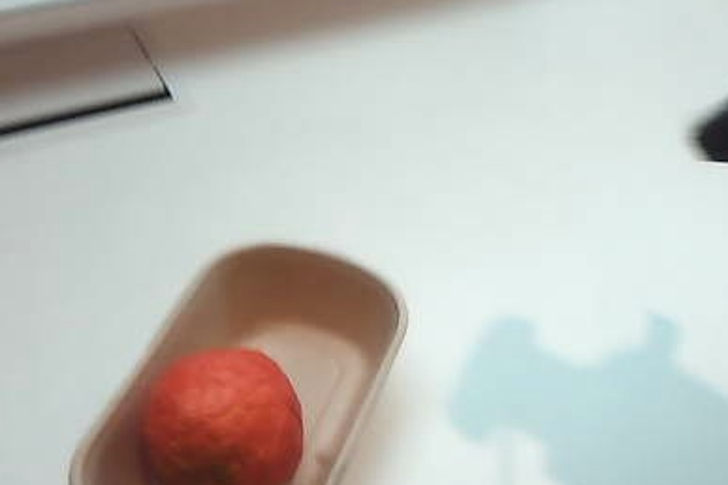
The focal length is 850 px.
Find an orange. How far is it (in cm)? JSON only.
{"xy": [222, 408], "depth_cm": 37.5}
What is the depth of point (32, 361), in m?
0.462
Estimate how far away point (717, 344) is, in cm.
53.2
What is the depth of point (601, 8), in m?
0.770
